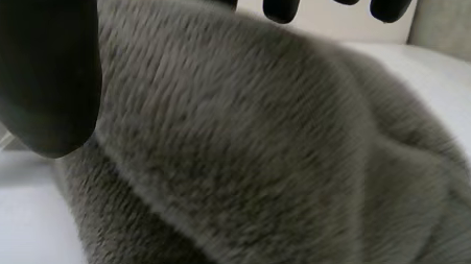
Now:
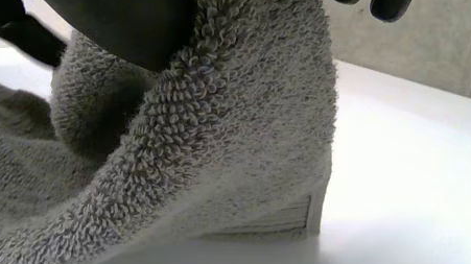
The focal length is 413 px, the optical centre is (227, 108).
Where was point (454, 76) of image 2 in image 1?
out of view
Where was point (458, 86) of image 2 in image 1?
out of view
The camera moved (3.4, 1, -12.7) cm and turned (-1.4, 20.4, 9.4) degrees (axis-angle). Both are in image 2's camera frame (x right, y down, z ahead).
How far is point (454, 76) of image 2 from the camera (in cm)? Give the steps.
Match in image 1: out of view, so can't triangulate
Estimated depth ≈ 65.1 cm
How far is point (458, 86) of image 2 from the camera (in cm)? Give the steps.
Match in image 1: out of view, so can't triangulate
Estimated depth ≈ 64.9 cm
